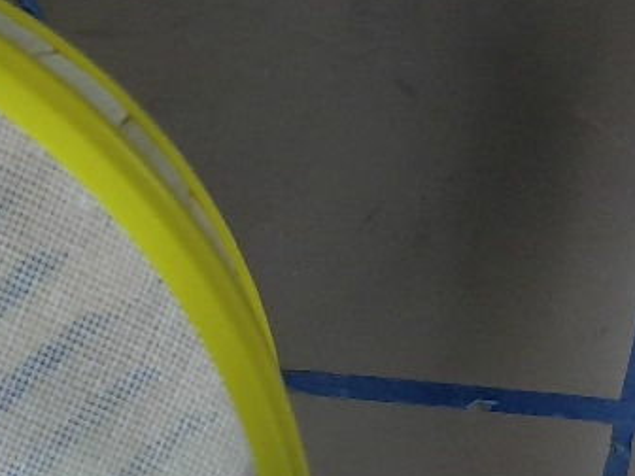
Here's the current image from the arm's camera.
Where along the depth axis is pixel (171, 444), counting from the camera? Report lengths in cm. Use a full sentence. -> The distance between the lens and pixel (171, 444) is 16.4 centimetres.
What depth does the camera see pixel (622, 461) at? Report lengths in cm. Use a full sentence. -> Pixel (622, 461) is at a depth of 36.3 centimetres.
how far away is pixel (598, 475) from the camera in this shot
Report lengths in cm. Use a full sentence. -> From where the picture was taken, pixel (598, 475) is about 36.3 centimetres away.
